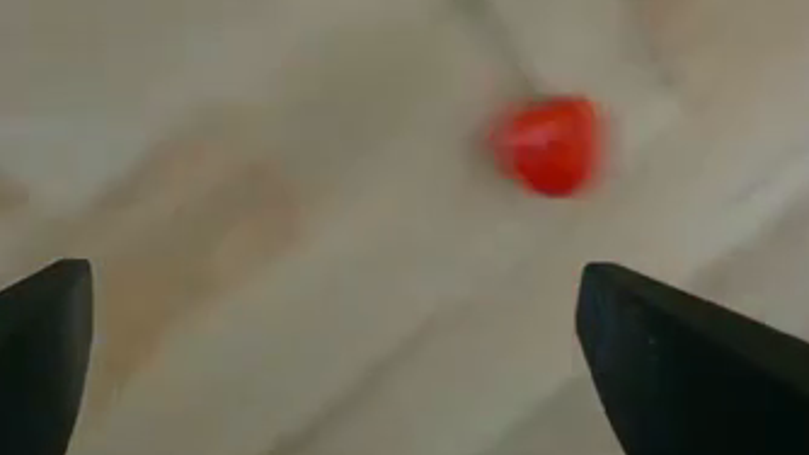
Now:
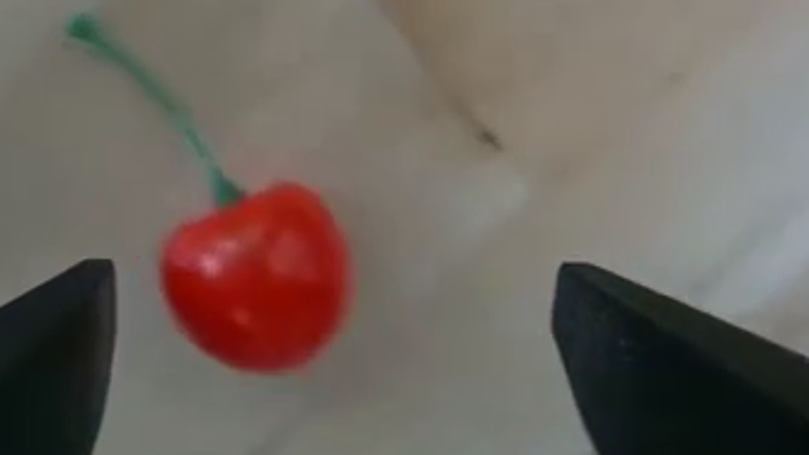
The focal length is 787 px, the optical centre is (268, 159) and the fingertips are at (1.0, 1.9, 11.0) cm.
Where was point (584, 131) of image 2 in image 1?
[718, 79]
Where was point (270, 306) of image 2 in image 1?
[558, 161]
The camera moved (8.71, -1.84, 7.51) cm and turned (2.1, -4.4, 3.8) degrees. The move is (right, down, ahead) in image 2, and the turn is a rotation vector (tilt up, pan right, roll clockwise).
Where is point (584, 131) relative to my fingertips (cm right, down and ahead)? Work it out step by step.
Same point in image 1: (718, 79)
Lens distortion: small
Corrected for the turn = (718, 79) rotated by (-2.1, 4.4, -3.8) degrees = (794, 72)
Disparity in x = 794 − 584 = 210 px
Pixels from centre = 794 − 268 = 526 px
Depth = (focal length × move right − pixels from centre × move ahead) ÷ disparity = (787 × 8.71 − 526 × 7.51) ÷ 210 = (6854.77 − 3950.26) ÷ 210 = 2904.51 ÷ 210 = 13.8 cm
Right of the camera = (x − centre x) × depth ÷ focal length = (584 − 268) × 13.8 ÷ 787 = 5.5 cm
Down from the camera = (y − centre y) × depth ÷ focal length = (131 − 159) × 13.8 ÷ 787 = -0.5 cm
From the fingertips = (right, down, depth) − fingertips = (5.5, -0.5, 13.8) − (1.0, 1.9, 11.0) = (4.5, -2.4, 2.8) cm
Between the fingers? no
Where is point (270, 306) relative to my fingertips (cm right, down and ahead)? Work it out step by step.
Same point in image 1: (558, 161)
Lens distortion: small
Corrected for the turn = (558, 161) rotated by (-2.1, 4.4, -3.8) degrees = (629, 168)
Disparity in x = 629 − 270 = 359 px
Pixels from centre = 629 − 268 = 361 px
Depth = (focal length × move right − pixels from centre × move ahead) ÷ disparity = (787 × 8.71 − 361 × 7.51) ÷ 359 = (6854.77 − 2711.11) ÷ 359 = 4143.66 ÷ 359 = 11.5 cm
Right of the camera = (x − centre x) × depth ÷ focal length = (270 − 268) × 11.5 ÷ 787 = 0.0 cm
Down from the camera = (y − centre y) × depth ÷ focal length = (306 − 159) × 11.5 ÷ 787 = 2.1 cm
From the fingertips = (right, down, depth) − fingertips = (0.0, 2.1, 11.5) − (1.0, 1.9, 11.0) = (-1.0, 0.2, 0.5) cm
Between the fingers? yes
